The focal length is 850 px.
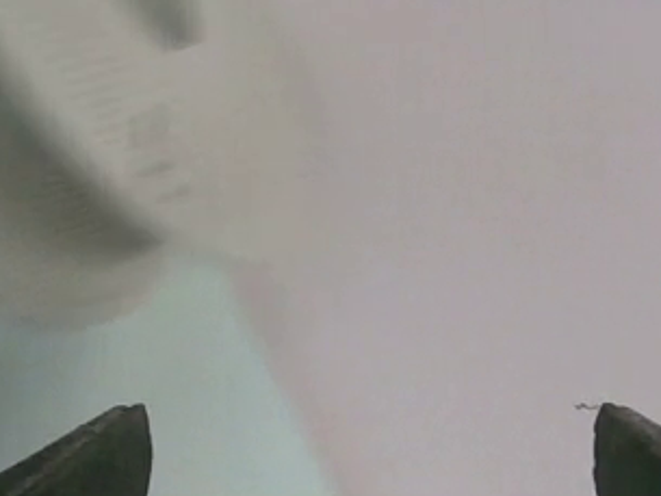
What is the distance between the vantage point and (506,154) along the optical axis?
0.36m

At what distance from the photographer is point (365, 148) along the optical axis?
37.7cm

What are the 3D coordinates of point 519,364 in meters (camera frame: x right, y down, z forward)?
(0.089, 0.055, 0.391)

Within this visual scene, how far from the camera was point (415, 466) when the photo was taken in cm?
41.8

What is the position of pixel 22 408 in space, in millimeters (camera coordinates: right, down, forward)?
(-93, 49, 259)

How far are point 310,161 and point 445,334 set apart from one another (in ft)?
0.33

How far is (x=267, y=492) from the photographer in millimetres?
379

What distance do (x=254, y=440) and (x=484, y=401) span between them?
11.1cm

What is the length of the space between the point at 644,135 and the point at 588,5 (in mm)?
58

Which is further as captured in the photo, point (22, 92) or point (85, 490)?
point (22, 92)

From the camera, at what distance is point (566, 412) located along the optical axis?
0.39m

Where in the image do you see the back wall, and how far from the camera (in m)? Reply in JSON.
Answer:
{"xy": [365, 429], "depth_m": 0.417}

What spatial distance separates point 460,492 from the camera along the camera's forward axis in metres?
0.42

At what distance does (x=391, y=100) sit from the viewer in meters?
0.37

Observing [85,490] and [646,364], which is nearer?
[85,490]

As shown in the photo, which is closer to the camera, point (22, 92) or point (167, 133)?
point (22, 92)

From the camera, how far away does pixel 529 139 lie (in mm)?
361

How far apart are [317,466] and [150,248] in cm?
14.6
